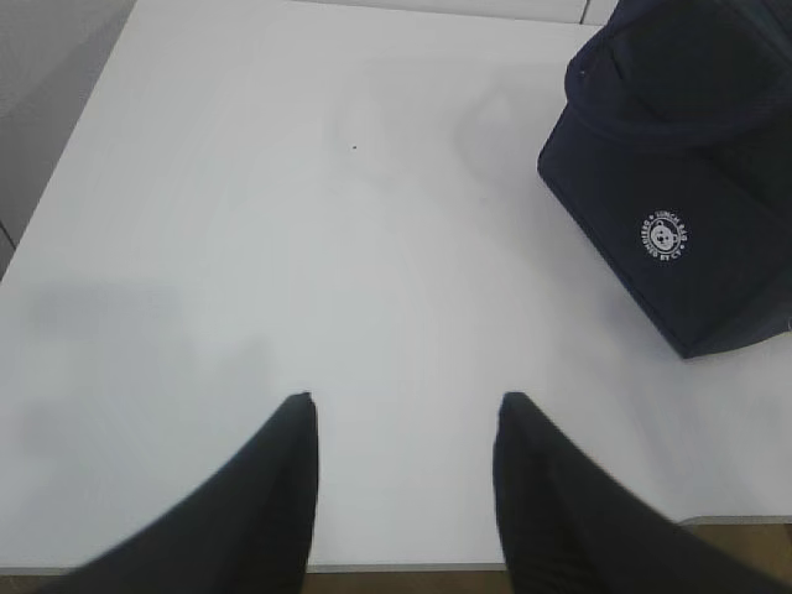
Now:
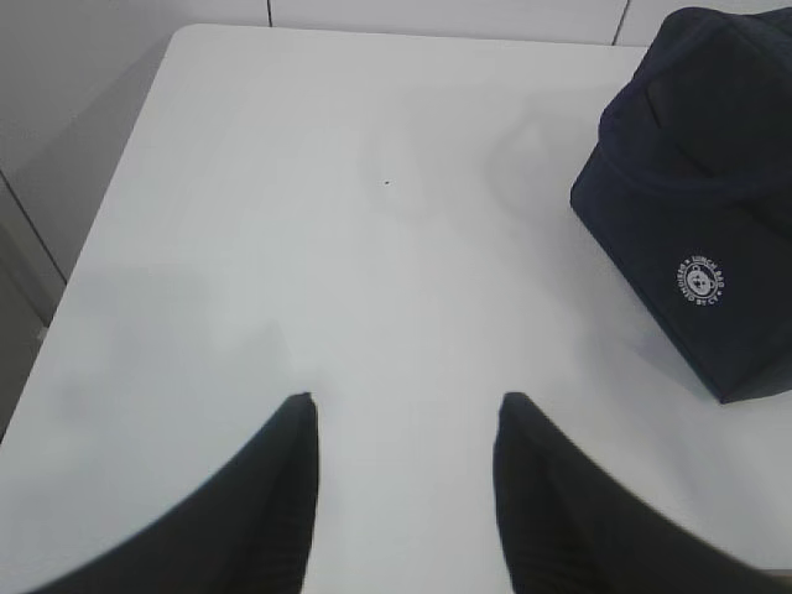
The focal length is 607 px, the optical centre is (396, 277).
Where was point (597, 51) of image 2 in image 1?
[564, 30]
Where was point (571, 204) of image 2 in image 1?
[539, 172]
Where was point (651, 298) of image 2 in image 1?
[616, 259]
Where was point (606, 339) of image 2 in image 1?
[572, 299]
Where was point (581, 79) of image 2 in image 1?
[548, 56]
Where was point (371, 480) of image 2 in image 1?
[335, 433]
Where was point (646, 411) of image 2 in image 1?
[611, 367]
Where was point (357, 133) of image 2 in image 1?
[324, 100]
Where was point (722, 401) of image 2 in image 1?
[684, 358]
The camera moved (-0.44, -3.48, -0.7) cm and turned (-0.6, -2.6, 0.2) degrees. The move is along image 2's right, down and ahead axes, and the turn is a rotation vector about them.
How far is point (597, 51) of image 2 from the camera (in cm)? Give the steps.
Match in image 1: (564, 30)
Lens distortion: small
Corrected for the turn = (564, 30) rotated by (0.6, 2.6, -0.2) degrees = (594, 18)
Disparity in y = 18 - 51 = -33 px
Pixels from centre = 18 - 277 = -259 px
Depth = (focal length * move down - pixels from centre * move ahead) / disparity = (607 * (-3.48) - (-259) * (-0.7)) / (-33) = (-2112.36 - 181.3) / (-33) = -2293.66 / (-33) = 69.5 cm
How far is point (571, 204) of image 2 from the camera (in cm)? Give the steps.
Match in image 1: (539, 172)
Lens distortion: small
Corrected for the turn = (539, 172) rotated by (0.6, 2.6, -0.2) degrees = (568, 164)
Disparity in y = 164 - 204 = -40 px
Pixels from centre = 164 - 277 = -113 px
Depth = (focal length * move down - pixels from centre * move ahead) / disparity = (607 * (-3.48) - (-113) * (-0.7)) / (-40) = (-2112.36 - 79.1) / (-40) = -2191.46 / (-40) = 54.8 cm
